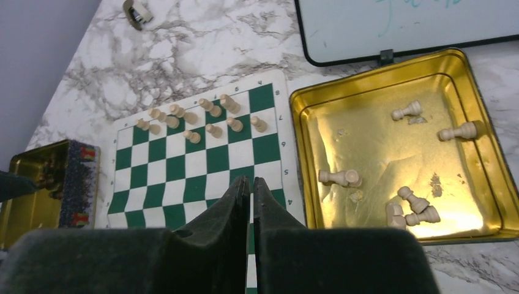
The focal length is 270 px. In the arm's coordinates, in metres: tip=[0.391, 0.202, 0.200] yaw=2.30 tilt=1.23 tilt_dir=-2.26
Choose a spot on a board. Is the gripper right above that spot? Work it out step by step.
Board: pixel (172, 174)
Going straight down, the gripper lands at: (310, 208)
Error right in the picture ≈ -0.213 m
Error up in the picture ≈ 0.063 m
Picture right, in the arm's axes = (cos(yaw), sin(yaw)) = (cos(2.30), sin(2.30)) = (-0.666, 0.746)
Picture up, in the arm's axes = (-sin(yaw), cos(yaw)) = (-0.746, -0.666)
Move = error right * picture right + error up * picture up = -0.213 * (-0.666, 0.746) + 0.063 * (-0.746, -0.666) = (0.095, -0.201) m
Goal = tip + move = (0.391, 0.202) + (0.095, -0.201) = (0.486, 0.001) m
Distance to move = sqrt(0.095^2 + (-0.201)^2) = 0.222 m
Lined up (within 0.02 m)? 0.222 >= 0.02, so no
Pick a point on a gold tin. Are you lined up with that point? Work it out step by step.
Gold tin: pixel (455, 171)
Going straight down, the gripper lands at: (310, 208)
Error right in the picture ≈ 0.141 m
Error up in the picture ≈ 0.031 m
Picture right, in the arm's axes = (cos(yaw), sin(yaw)) = (cos(2.30), sin(2.30)) = (-0.666, 0.746)
Picture up, in the arm's axes = (-sin(yaw), cos(yaw)) = (-0.746, -0.666)
Move = error right * picture right + error up * picture up = 0.141 * (-0.666, 0.746) + 0.031 * (-0.746, -0.666) = (-0.117, 0.085) m
Goal = tip + move = (0.391, 0.202) + (-0.117, 0.085) = (0.274, 0.287) m
Distance to move = sqrt((-0.117)^2 + 0.085^2) = 0.145 m
Lined up (within 0.02 m)? 0.145 >= 0.02, so no
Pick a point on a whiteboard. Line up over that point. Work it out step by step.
Whiteboard: pixel (352, 29)
Going straight down, the gripper lands at: (310, 208)
Error right in the picture ≈ 0.065 m
Error up in the picture ≈ 0.186 m
Picture right, in the arm's axes = (cos(yaw), sin(yaw)) = (cos(2.30), sin(2.30)) = (-0.666, 0.746)
Picture up, in the arm's axes = (-sin(yaw), cos(yaw)) = (-0.746, -0.666)
Move = error right * picture right + error up * picture up = 0.065 * (-0.666, 0.746) + 0.186 * (-0.746, -0.666) = (-0.182, -0.075) m
Goal = tip + move = (0.391, 0.202) + (-0.182, -0.075) = (0.209, 0.127) m
Distance to move = sqrt((-0.182)^2 + (-0.075)^2) = 0.197 m
Already lined up (within 0.02 m)? 0.197 >= 0.02, so no
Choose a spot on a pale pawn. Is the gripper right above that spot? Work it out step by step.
Pale pawn: pixel (413, 109)
Going straight down, the gripper lands at: (310, 208)
Error right in the picture ≈ 0.114 m
Error up in the picture ≈ 0.097 m
Picture right, in the arm's axes = (cos(yaw), sin(yaw)) = (cos(2.30), sin(2.30)) = (-0.666, 0.746)
Picture up, in the arm's axes = (-sin(yaw), cos(yaw)) = (-0.746, -0.666)
Move = error right * picture right + error up * picture up = 0.114 * (-0.666, 0.746) + 0.097 * (-0.746, -0.666) = (-0.148, 0.020) m
Goal = tip + move = (0.391, 0.202) + (-0.148, 0.020) = (0.243, 0.222) m
Distance to move = sqrt((-0.148)^2 + 0.020^2) = 0.149 m
Lined up (within 0.02 m)? 0.149 >= 0.02, so no
